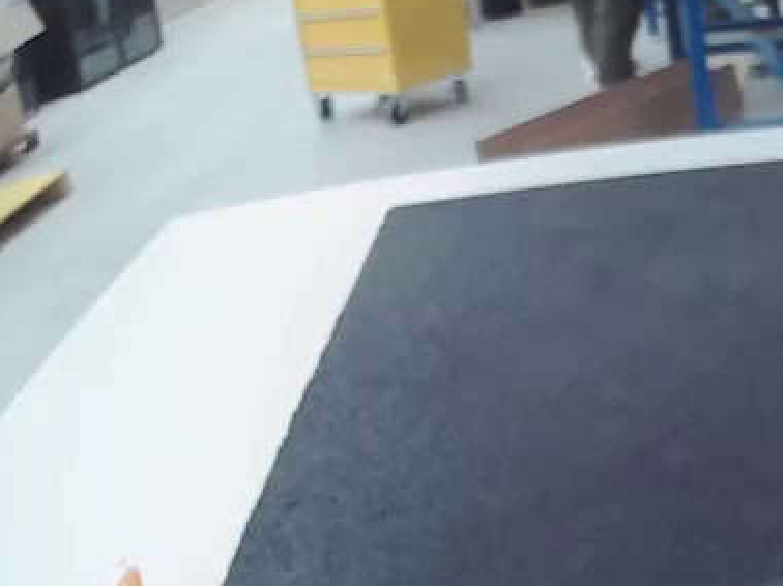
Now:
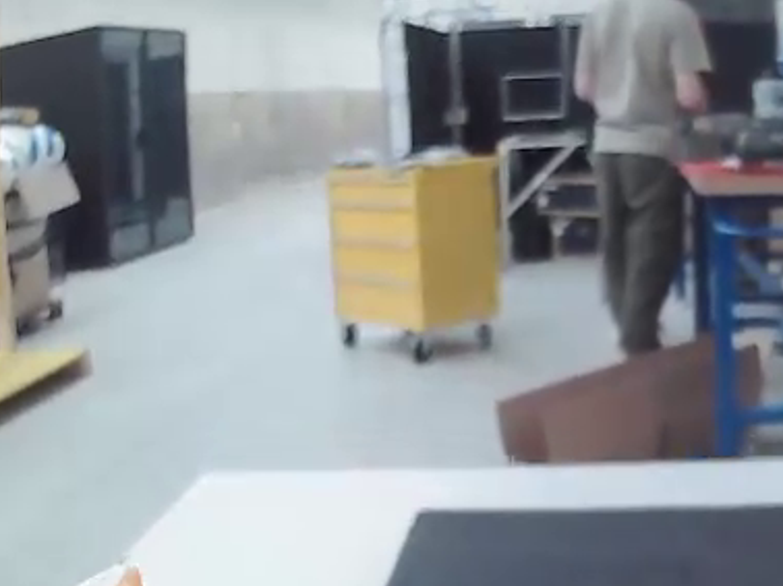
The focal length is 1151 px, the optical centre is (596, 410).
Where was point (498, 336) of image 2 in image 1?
[473, 89]
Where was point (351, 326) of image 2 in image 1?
[325, 100]
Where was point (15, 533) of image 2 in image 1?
[9, 356]
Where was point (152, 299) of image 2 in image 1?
[126, 111]
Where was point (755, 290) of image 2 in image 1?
[727, 19]
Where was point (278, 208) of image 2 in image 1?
[243, 4]
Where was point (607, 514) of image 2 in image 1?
[585, 186]
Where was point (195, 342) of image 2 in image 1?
[173, 142]
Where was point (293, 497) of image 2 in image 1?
[262, 220]
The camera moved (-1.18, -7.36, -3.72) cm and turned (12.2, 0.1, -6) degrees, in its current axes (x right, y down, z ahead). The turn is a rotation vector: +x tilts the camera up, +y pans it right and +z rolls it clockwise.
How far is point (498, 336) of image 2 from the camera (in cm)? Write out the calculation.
Same point in image 1: (473, 89)
Lens distortion: too large to triangulate
Depth ≈ 532.2 cm
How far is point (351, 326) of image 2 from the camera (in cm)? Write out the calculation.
Same point in image 1: (325, 100)
Lens distortion: too large to triangulate
Depth ≈ 547.3 cm
